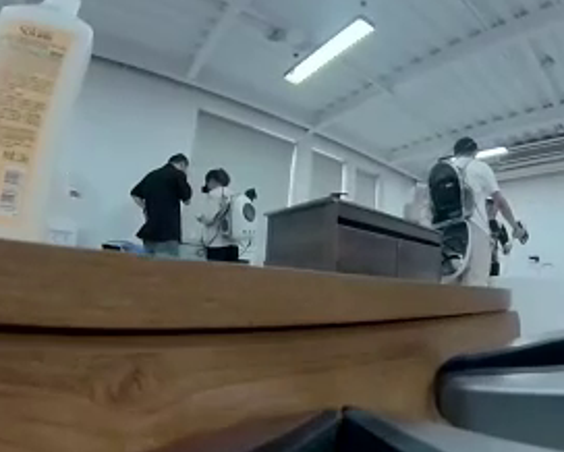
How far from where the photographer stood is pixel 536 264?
381.7cm

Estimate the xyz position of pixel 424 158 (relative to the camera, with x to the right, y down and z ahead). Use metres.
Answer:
(2.231, -1.122, 4.651)

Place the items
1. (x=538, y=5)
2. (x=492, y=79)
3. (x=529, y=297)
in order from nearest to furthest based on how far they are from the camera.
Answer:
(x=529, y=297)
(x=538, y=5)
(x=492, y=79)

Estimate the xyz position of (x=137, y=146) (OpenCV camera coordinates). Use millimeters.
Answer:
(-1585, -881, 3375)

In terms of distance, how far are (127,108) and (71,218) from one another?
52.72 inches

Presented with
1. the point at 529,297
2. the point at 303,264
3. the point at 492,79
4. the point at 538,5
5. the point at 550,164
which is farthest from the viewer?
the point at 550,164

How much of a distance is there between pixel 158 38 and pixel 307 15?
1.609m

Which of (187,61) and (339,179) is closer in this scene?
(187,61)

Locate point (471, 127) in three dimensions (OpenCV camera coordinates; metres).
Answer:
(2.730, -1.526, 4.029)

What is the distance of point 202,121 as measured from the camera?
3840 millimetres

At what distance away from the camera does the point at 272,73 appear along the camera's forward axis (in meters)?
3.619

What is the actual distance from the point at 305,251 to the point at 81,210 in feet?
8.956

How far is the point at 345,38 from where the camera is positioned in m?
2.469

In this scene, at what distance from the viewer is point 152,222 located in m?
2.685

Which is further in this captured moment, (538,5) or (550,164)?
(550,164)

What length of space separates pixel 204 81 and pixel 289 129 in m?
1.389

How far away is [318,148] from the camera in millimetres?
4702

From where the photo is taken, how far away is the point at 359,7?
247.0 cm

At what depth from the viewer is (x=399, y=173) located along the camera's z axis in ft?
16.833

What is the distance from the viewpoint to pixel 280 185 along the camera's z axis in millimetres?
4410

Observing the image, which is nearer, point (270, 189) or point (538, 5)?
point (538, 5)

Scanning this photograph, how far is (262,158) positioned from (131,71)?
192.5 centimetres

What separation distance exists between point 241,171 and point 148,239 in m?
1.738
